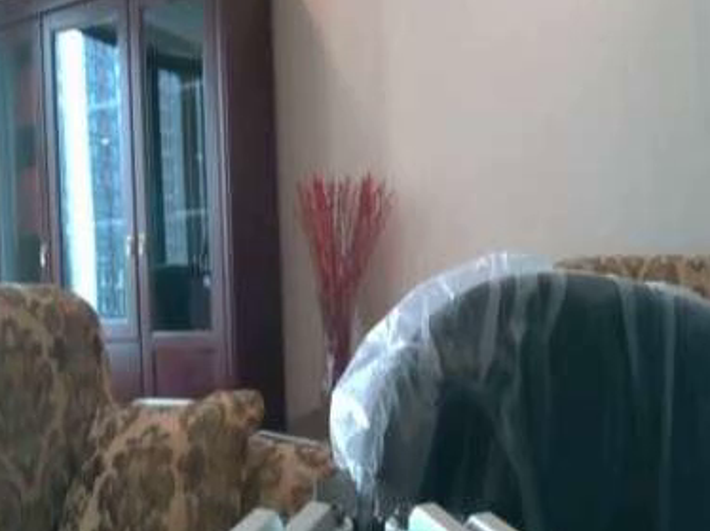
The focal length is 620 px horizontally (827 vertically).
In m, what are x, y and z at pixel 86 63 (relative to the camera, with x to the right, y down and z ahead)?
(-1.199, -0.676, 2.721)

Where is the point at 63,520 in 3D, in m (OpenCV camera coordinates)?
(-0.585, 0.384, 1.201)

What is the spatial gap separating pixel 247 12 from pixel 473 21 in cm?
92.4

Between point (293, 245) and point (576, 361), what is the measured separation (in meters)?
2.499

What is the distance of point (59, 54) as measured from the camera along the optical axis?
9.127 feet

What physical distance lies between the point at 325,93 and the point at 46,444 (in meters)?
1.743

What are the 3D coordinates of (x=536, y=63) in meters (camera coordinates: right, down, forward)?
(0.680, -0.571, 2.363)

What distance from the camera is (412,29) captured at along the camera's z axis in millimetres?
2545

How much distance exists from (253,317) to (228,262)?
0.744ft

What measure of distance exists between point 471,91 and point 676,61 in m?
0.711

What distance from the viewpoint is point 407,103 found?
2552 millimetres

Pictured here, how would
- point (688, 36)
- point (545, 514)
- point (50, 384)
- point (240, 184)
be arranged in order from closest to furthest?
point (545, 514) < point (50, 384) < point (688, 36) < point (240, 184)

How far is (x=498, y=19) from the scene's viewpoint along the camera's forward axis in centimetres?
241.6

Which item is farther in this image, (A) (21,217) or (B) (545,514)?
(A) (21,217)

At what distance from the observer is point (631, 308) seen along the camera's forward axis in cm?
27.3

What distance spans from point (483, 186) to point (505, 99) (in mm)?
262

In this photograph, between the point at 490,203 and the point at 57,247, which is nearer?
the point at 490,203

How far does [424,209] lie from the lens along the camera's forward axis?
2.521 m

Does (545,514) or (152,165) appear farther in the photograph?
(152,165)

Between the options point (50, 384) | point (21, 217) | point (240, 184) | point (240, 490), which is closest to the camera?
point (240, 490)

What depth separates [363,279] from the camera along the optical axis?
8.578 ft

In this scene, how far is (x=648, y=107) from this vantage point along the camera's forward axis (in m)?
2.224

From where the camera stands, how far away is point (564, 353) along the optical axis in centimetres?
27.0
